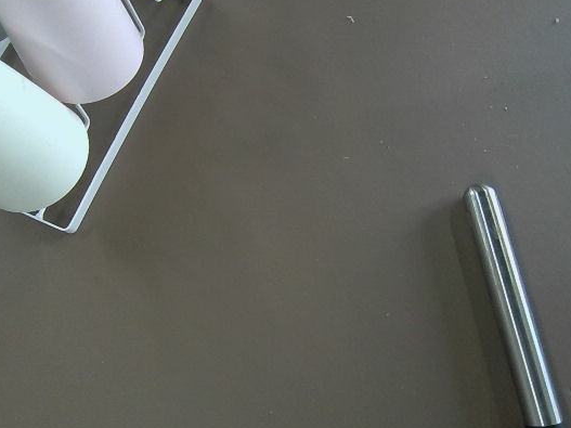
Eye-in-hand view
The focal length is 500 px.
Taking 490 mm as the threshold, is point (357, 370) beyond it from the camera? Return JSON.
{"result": false}
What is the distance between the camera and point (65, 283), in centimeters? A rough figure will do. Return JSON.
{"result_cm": 37}
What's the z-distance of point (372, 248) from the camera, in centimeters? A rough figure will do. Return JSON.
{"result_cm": 39}
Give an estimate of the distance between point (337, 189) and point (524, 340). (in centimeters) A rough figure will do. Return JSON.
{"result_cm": 17}
